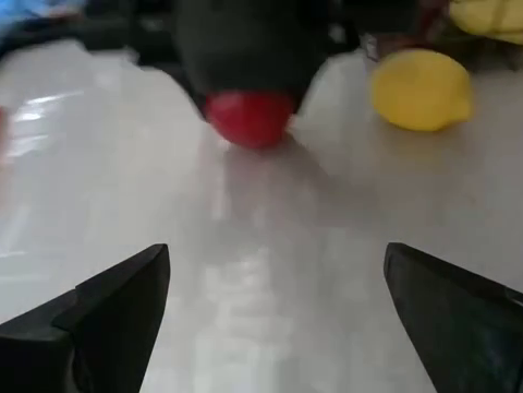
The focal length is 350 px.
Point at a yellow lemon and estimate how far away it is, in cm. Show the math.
Pixel: (421, 81)
Edges: (421, 49), (421, 131)
Apparent size = 131 - 49 = 82 px
True size ≈ 5.4 cm
Depth = focal length · true size / apparent size = 350 · 5.4 / 82 = 23.0 cm
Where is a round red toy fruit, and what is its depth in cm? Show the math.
Pixel: (248, 115)
Edges: (208, 120), (288, 120)
Apparent size = 288 - 208 = 80 px
True size ≈ 5.4 cm
Depth = focal length · true size / apparent size = 350 · 5.4 / 80 = 23.6 cm
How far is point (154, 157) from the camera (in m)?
0.30
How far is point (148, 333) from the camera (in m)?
0.09
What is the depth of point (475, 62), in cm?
29.0
